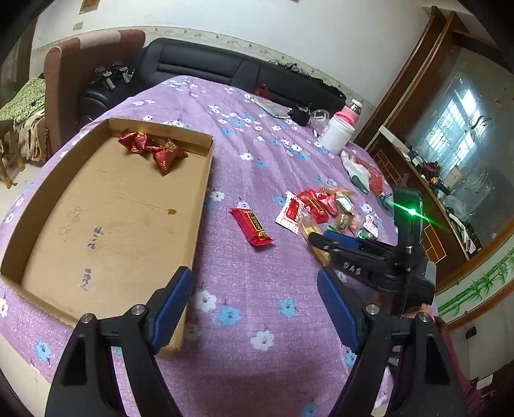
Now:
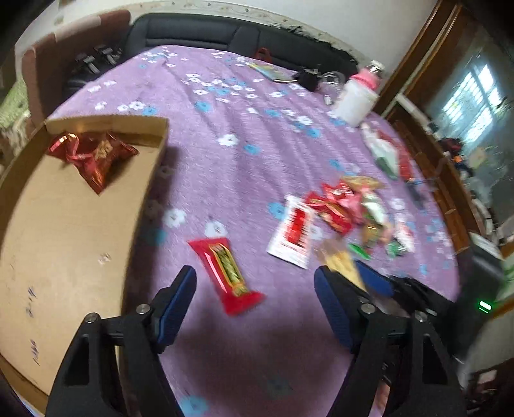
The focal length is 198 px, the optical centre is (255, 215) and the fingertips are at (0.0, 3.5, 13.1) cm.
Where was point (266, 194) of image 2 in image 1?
[272, 191]
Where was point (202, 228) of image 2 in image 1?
[235, 204]
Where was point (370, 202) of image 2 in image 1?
[342, 198]
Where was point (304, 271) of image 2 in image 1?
[297, 235]
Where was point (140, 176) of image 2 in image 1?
[194, 170]
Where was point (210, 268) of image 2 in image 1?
[244, 223]
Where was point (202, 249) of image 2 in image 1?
[239, 212]
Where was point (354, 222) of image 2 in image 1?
[331, 214]
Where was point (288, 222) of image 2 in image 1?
[288, 206]
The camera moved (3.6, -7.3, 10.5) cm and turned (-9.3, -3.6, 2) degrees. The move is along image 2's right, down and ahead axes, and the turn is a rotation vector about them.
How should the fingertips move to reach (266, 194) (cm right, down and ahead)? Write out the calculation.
In image 1: (272, 191)
Lens distortion: small
Without the rotation = (272, 191) rotated by (9.3, 3.6, -2) degrees = (284, 156)
Parallax in y = 156 − 194 = -38 px
Pixels from centre = 156 − 215 = -59 px
Depth = (focal length × move down − pixels from centre × move ahead) ÷ parallax = (198 × (-7.3) − (-59) × 10.5) ÷ (-38) = (-1445.4 − (-619.5)) ÷ (-38) = -825.9 ÷ (-38) = 21.7 cm
Right of the camera = (x − centre x) × depth ÷ focal length = (266 − 255) × 21.7 ÷ 198 = 1.2 cm
Down from the camera = (y − centre y) × depth ÷ focal length = (194 − 215) × 21.7 ÷ 198 = -2.3 cm
Offset = (right, down, depth) − fingertips = (1.2, -2.3, 21.7) − (0.0, 3.5, 13.1) = (1.2, -5.8, 8.6) cm
Between the fingers? no
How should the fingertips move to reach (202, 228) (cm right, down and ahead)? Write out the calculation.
In image 1: (235, 204)
Lens distortion: small
Without the rotation = (235, 204) rotated by (9.3, 3.6, -2) degrees = (246, 172)
Parallax in y = 172 − 228 = -56 px
Pixels from centre = 172 − 215 = -43 px
Depth = (focal length × move down − pixels from centre × move ahead) ÷ parallax = (198 × (-7.3) − (-43) × 10.5) ÷ (-56) = (-1445.4 − (-451.5)) ÷ (-56) = -993.9 ÷ (-56) = 17.7 cm
Right of the camera = (x − centre x) × depth ÷ focal length = (202 − 255) × 17.7 ÷ 198 = -4.7 cm
Down from the camera = (y − centre y) × depth ÷ focal length = (228 − 215) × 17.7 ÷ 198 = 1.2 cm
Offset = (right, down, depth) − fingertips = (-4.7, 1.2, 17.7) − (0.0, 3.5, 13.1) = (-4.7, -2.3, 4.6) cm
Between the fingers? no
